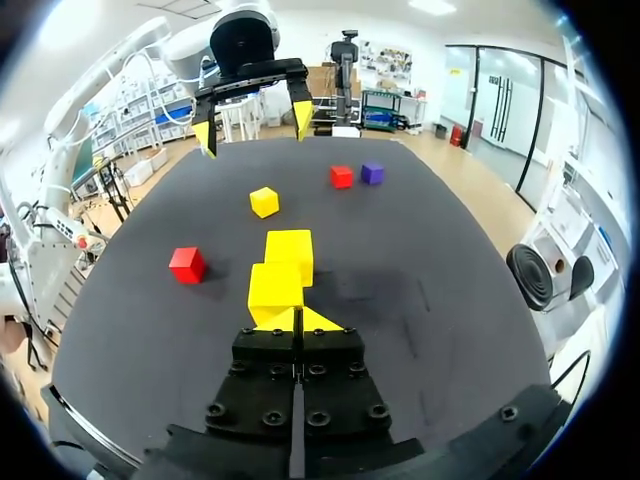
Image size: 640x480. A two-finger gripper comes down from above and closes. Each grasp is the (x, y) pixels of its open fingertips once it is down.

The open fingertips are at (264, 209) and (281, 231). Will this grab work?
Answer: No

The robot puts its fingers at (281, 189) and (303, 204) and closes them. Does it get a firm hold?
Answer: No

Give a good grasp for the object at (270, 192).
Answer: [[245, 204], [287, 207]]

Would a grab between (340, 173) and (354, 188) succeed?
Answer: Yes

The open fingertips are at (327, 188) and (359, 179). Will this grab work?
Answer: Yes

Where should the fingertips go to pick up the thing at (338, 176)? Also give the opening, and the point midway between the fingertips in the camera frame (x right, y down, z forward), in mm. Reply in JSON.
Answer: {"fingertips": [[323, 179], [357, 182]], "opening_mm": 61, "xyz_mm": [62, -93, 368]}

